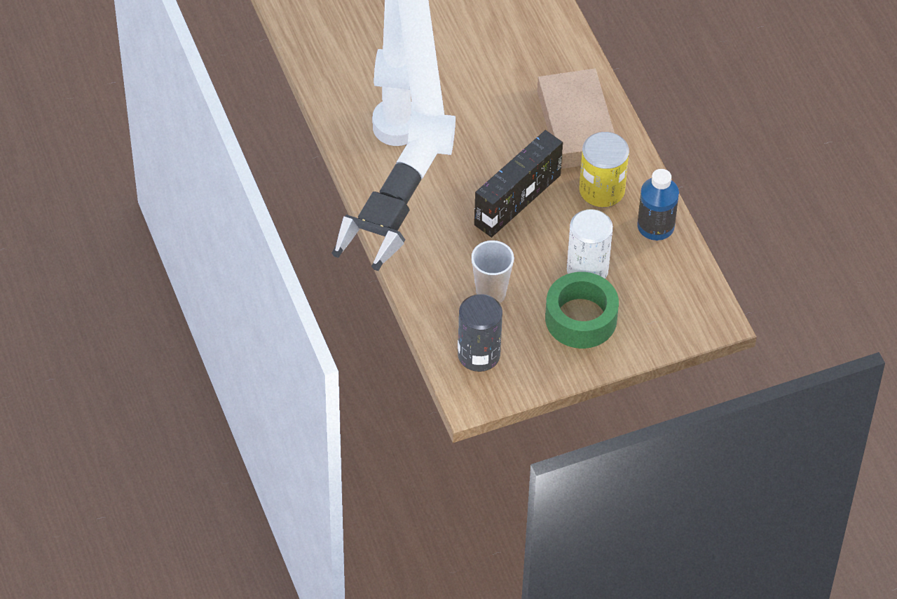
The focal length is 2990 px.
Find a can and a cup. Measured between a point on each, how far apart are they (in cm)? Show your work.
Can: at (589, 243), depth: about 461.5 cm
Cup: at (492, 268), depth: about 468.8 cm
Gap in the image plane: about 15.4 cm
Depth gap = 468.8 - 461.5 = 7.3 cm
Straight-line distance = sqrt(gap in the image plane^2 + depth gap^2) = sqrt(15.4^2 + 7.3^2) = 17.0 cm
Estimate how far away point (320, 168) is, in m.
5.689
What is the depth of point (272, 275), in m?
4.445
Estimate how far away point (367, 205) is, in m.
4.461
